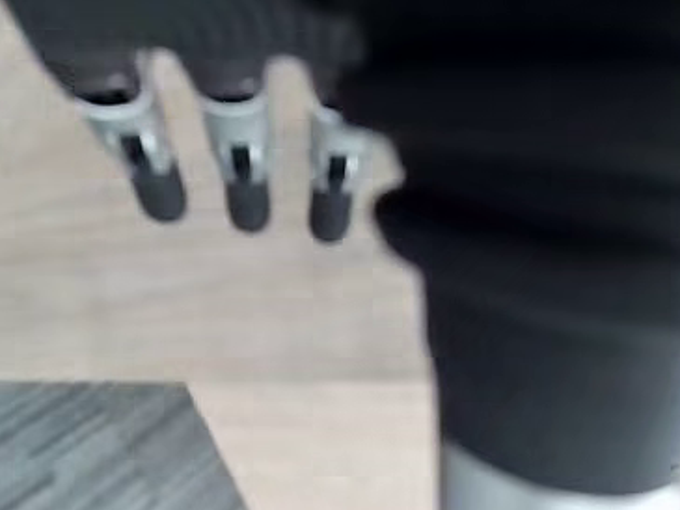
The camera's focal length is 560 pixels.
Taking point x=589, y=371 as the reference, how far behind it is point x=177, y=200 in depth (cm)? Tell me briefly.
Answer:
It's 10.0 cm farther away.
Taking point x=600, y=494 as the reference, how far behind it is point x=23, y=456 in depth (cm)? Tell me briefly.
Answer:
It's 55.7 cm farther away.
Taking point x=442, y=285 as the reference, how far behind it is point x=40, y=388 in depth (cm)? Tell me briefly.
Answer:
It's 57.9 cm farther away.
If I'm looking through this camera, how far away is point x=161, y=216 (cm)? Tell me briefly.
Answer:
Somewhere near 15.2 cm.
